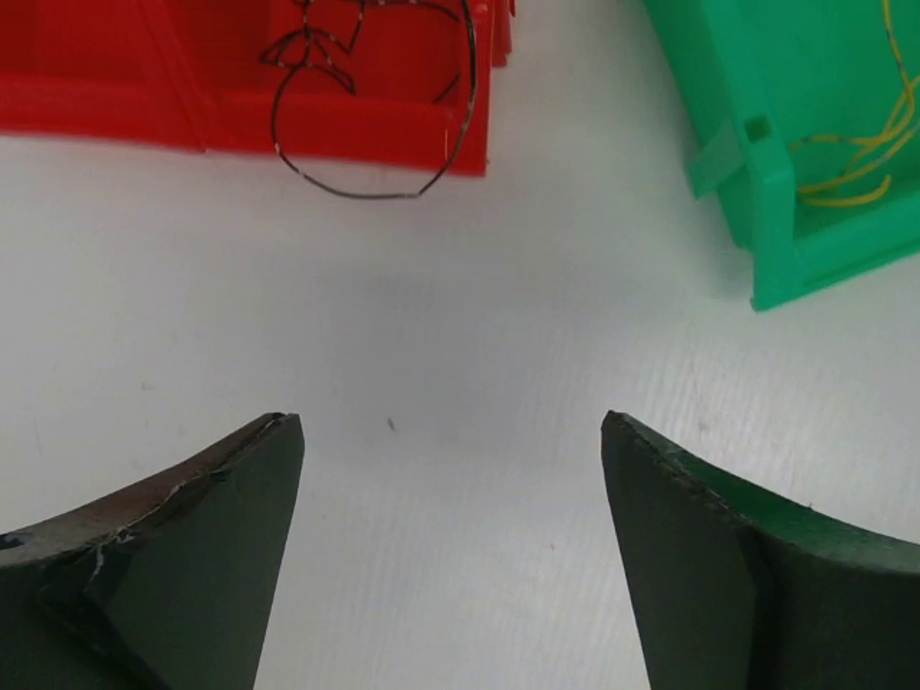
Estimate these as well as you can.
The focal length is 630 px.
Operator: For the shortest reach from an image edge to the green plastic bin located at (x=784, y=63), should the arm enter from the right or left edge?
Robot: right
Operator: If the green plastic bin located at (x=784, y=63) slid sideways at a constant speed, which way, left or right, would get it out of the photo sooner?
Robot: right
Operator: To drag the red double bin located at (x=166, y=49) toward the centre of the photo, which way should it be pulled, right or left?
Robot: right
